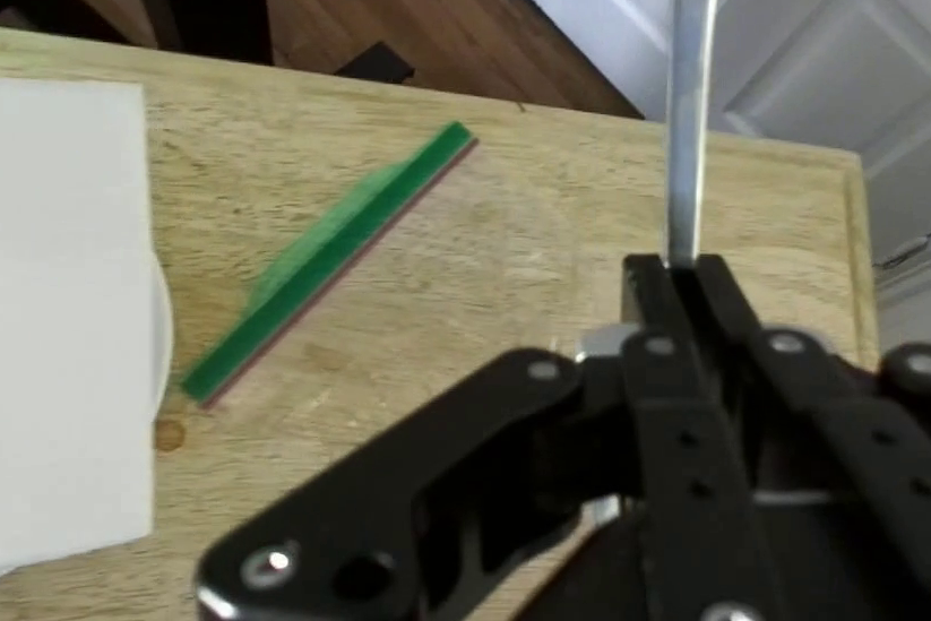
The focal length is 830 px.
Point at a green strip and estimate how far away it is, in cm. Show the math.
Location: (316, 257)
Opposite edges: (183, 389), (450, 123)
Span in the image = sqrt((450 - 183)**2 + (389 - 123)**2) = 377 px
Real span ~ 16.4 cm
Depth = focal length * real span / span in the image = 830 * 16.4 / 377 = 36.1 cm
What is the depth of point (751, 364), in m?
0.126
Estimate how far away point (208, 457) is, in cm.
32.4
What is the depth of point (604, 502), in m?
0.137
